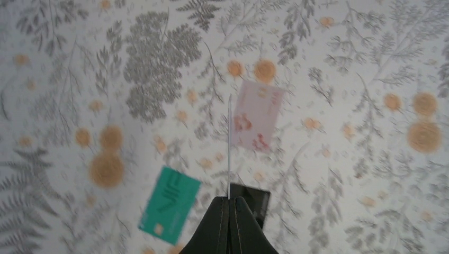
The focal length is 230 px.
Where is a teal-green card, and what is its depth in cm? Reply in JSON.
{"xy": [172, 199], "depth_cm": 28.8}
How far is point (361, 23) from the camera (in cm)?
29.8
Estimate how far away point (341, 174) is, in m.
0.280
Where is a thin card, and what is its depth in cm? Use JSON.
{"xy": [259, 101], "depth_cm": 29.5}
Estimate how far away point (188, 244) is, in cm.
6.0
